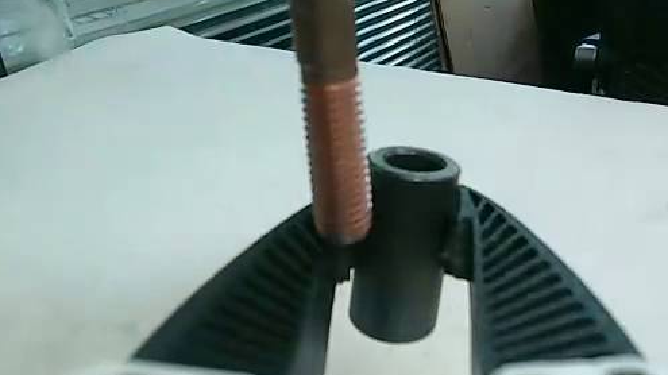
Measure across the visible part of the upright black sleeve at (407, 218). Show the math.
Actual span ~ 4.0 cm
Edges: (385, 341), (421, 149)
Span in pixels = sqrt((421 - 385)**2 + (341 - 149)**2) = 195 px
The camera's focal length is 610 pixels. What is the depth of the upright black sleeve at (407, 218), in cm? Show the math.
Distance from the camera = focal length * actual span / span in pixels = 610 * 4.0 / 195 = 12.5 cm
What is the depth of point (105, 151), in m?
0.428
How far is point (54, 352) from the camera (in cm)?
25.1
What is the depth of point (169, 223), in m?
0.334
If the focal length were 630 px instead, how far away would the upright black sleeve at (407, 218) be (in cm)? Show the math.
Distance from the camera = focal length * actual span / span in pixels = 630 * 4.0 / 195 = 12.9 cm
